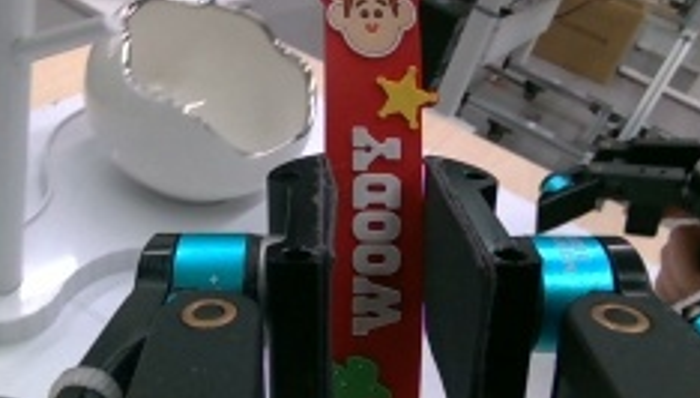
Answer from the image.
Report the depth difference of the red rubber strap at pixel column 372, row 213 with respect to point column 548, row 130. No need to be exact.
-227 cm
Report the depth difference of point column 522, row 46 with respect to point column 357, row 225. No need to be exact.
255 cm
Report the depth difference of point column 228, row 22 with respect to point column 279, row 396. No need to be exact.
33 cm
